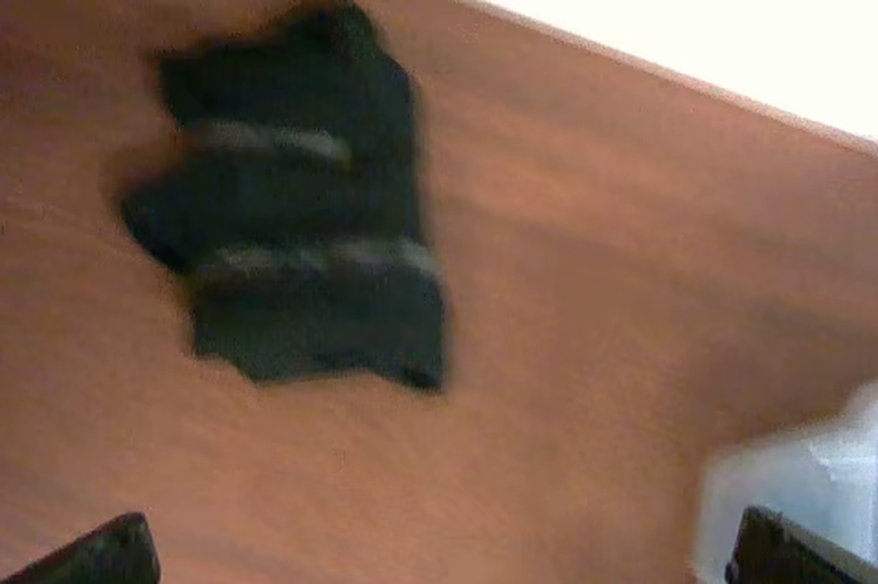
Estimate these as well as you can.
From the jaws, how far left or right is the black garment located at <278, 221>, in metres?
Relative to the jaws, the side-to-side position of the black garment located at <278, 221> is 0.090 metres left.
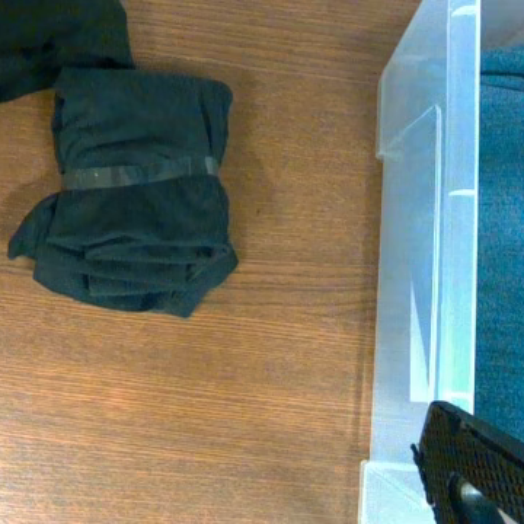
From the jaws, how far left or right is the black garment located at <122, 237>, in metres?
Relative to the jaws, the side-to-side position of the black garment located at <122, 237> is 0.044 metres left.
